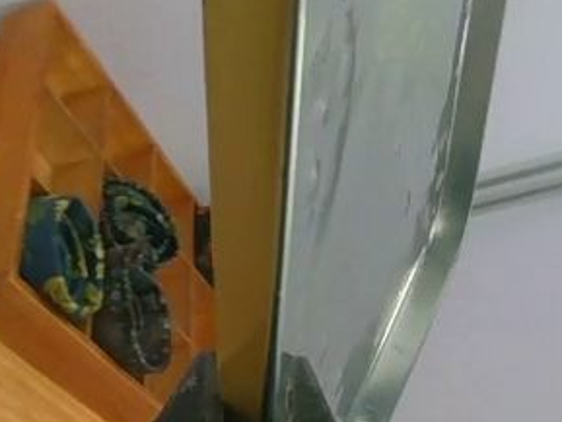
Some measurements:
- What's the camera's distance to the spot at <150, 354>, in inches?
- Depth: 24.5 in.
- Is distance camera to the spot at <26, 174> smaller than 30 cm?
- No.
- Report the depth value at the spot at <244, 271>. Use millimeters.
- 103 mm from the camera.
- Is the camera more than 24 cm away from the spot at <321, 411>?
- No.
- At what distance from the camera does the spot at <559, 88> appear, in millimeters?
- Roughly 772 mm from the viewpoint.
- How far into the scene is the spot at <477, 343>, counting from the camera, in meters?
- Approximately 0.767 m.
